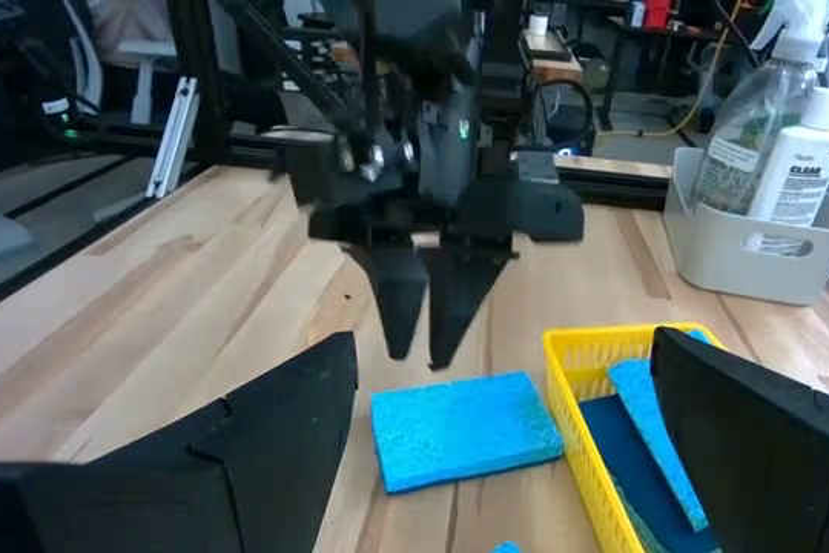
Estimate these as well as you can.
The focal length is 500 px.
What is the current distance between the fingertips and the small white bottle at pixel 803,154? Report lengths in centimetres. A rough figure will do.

41 cm

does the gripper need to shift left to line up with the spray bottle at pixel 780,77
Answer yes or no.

no

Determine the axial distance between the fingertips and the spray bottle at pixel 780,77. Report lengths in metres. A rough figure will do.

0.36 m

